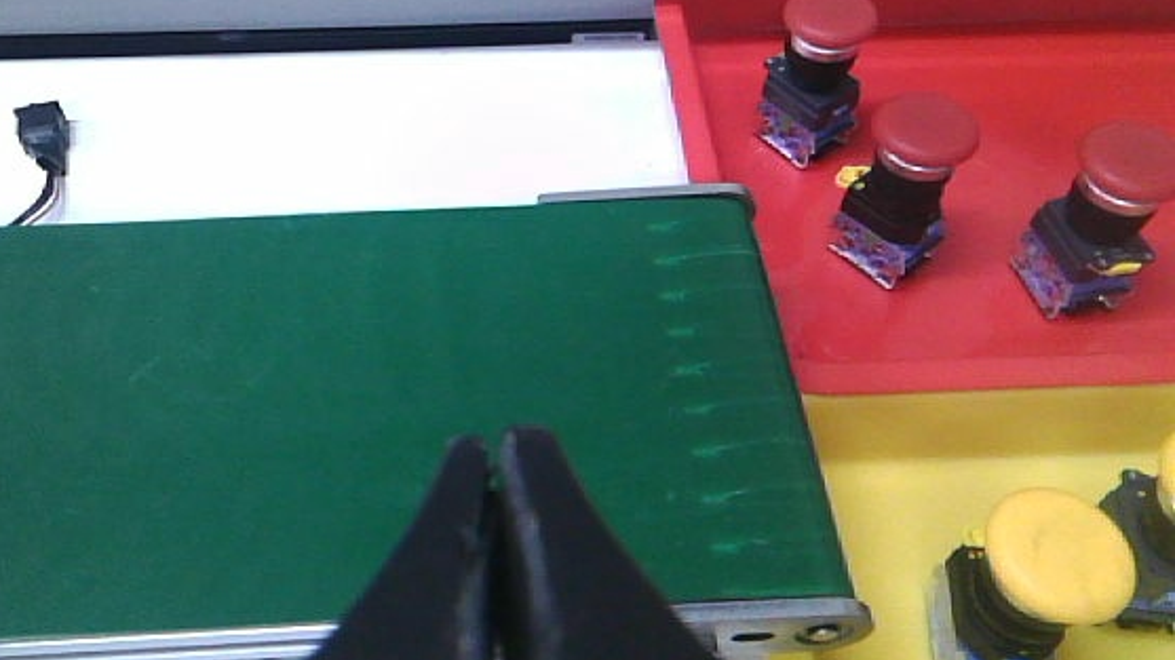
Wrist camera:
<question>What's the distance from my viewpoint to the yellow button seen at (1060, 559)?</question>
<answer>roughly 27.9 cm</answer>
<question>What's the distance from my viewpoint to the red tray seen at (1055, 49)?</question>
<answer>roughly 52.3 cm</answer>
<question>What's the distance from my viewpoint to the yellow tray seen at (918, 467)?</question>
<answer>roughly 37.8 cm</answer>
